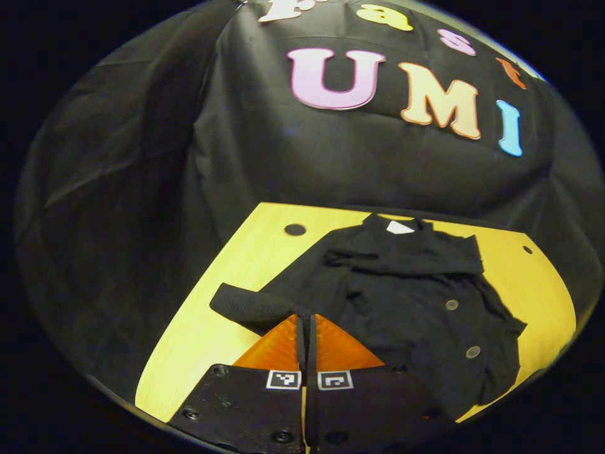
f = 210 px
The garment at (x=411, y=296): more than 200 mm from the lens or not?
Yes.
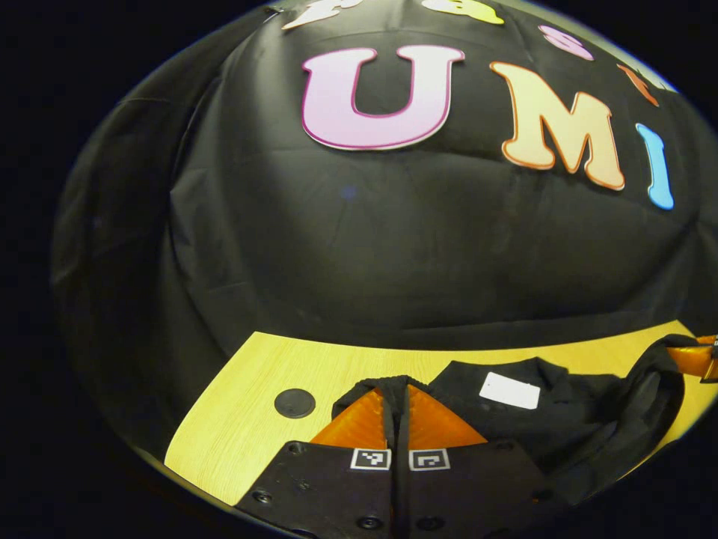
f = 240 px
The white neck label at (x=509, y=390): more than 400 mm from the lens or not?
No.
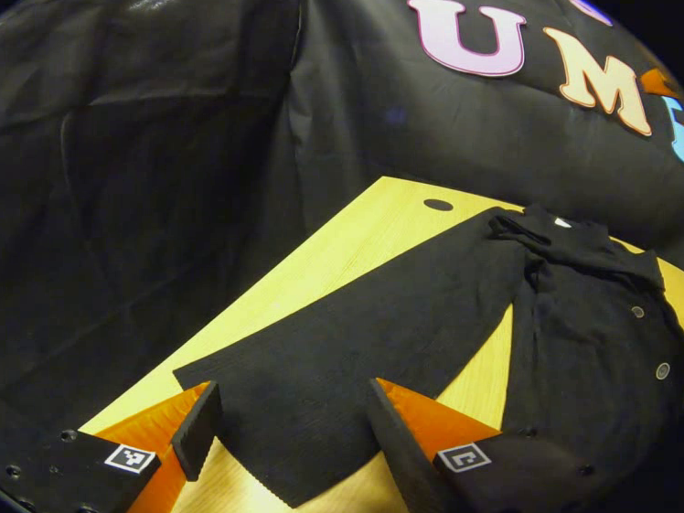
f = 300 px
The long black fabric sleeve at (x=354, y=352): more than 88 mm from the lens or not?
Yes.
